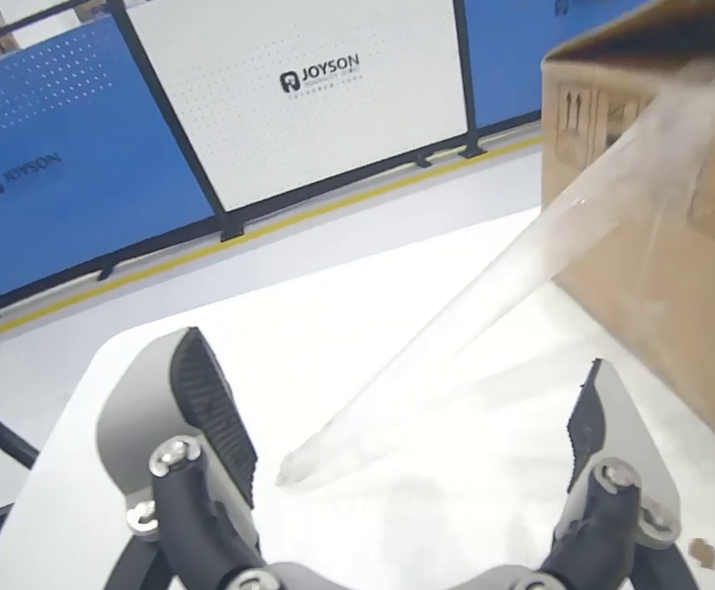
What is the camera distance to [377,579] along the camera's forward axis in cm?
18.3

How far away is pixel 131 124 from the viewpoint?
192.6cm

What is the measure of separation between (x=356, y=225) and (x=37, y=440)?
1.50 meters

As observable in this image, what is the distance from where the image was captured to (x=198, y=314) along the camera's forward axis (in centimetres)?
44.1

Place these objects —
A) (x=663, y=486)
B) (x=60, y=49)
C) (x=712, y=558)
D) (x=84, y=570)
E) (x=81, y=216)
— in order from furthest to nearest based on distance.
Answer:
(x=81, y=216) → (x=60, y=49) → (x=84, y=570) → (x=712, y=558) → (x=663, y=486)

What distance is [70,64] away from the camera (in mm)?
1766

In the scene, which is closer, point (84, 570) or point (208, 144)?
point (84, 570)

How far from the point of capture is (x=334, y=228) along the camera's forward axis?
6.562ft

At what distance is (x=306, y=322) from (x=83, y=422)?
0.22 m

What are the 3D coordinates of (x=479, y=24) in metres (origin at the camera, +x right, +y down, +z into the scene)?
(0.612, -1.364, 2.041)

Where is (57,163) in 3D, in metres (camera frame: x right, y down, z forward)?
(-1.380, -0.601, 1.923)

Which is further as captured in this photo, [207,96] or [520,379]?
[207,96]

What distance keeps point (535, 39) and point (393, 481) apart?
2.57 meters

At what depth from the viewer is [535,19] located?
206.3cm

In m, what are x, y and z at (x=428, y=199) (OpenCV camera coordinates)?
(0.356, -0.475, 1.994)

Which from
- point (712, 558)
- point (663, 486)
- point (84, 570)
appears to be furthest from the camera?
point (84, 570)

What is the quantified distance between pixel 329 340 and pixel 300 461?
118 mm

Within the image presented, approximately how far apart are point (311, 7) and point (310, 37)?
4.49 inches

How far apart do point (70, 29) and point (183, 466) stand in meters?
2.28

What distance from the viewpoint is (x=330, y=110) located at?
6.991 feet

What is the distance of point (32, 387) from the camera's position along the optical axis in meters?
1.57

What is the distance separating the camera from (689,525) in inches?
6.19

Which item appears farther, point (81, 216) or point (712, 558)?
point (81, 216)
